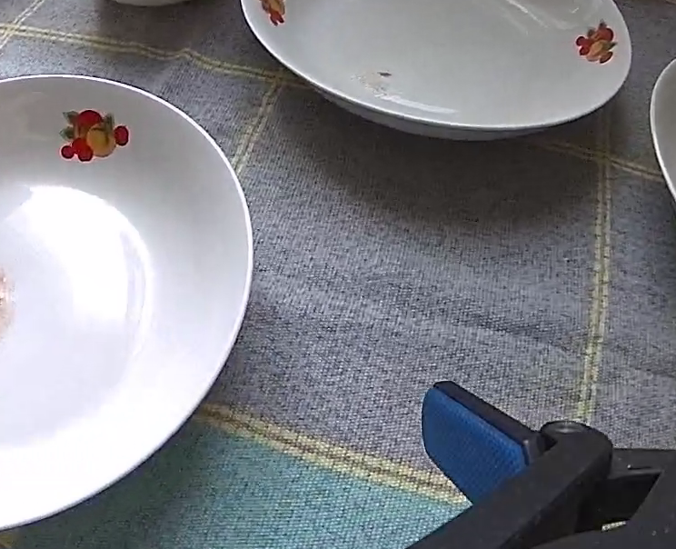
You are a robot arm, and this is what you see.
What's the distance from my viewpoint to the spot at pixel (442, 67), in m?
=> Somewhere near 0.296 meters.
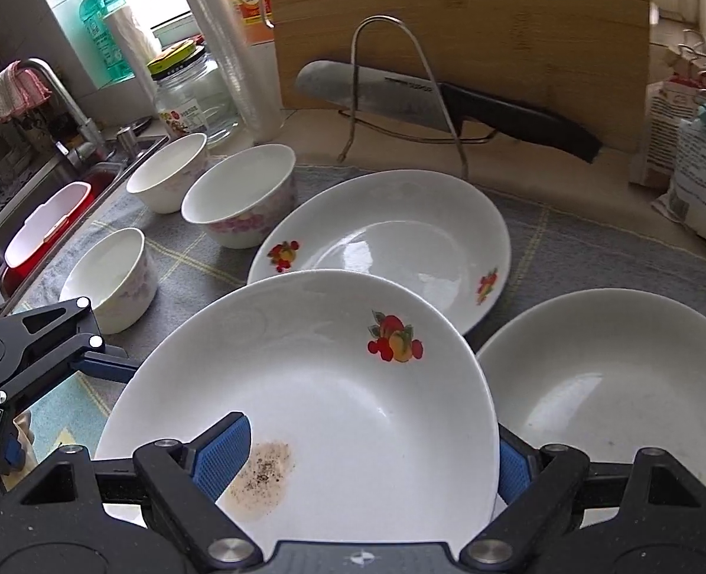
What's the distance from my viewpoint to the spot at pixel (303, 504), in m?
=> Somewhere near 0.141 meters.
